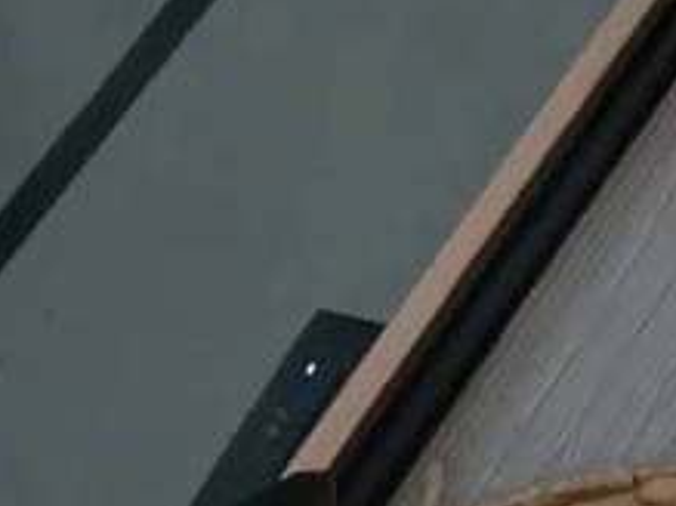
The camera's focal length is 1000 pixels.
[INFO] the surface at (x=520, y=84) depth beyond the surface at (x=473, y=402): 1.03 m
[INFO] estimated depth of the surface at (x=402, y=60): 1.48 m
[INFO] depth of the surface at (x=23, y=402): 1.47 m
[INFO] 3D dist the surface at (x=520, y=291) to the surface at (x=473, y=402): 0.05 m
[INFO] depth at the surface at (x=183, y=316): 1.44 m
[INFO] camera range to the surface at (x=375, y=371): 0.37 m
